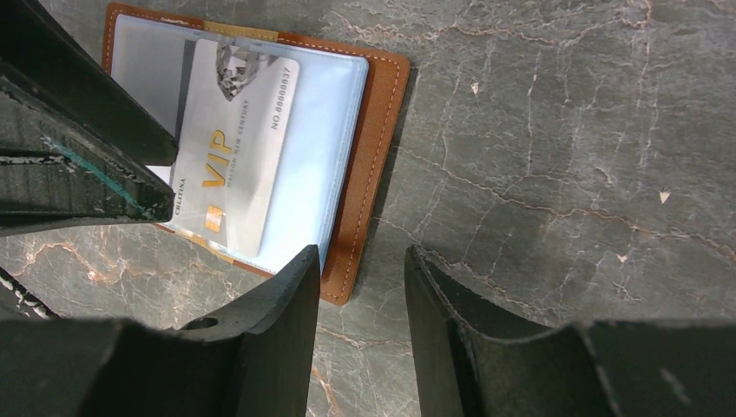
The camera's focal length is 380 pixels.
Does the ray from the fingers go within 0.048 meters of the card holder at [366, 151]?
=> yep
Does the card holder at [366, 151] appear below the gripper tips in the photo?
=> Nope.
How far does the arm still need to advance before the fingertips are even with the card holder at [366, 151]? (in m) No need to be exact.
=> 0.03 meters ahead.
